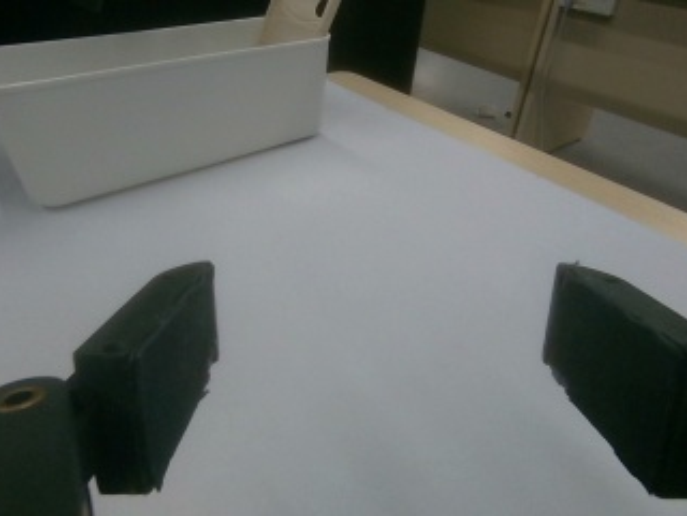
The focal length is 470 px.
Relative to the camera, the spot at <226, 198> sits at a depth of 36.9cm.
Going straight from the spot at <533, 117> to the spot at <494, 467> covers 192.4cm.
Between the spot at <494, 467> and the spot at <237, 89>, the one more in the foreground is the spot at <494, 467>.
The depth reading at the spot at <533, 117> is 187.6cm.
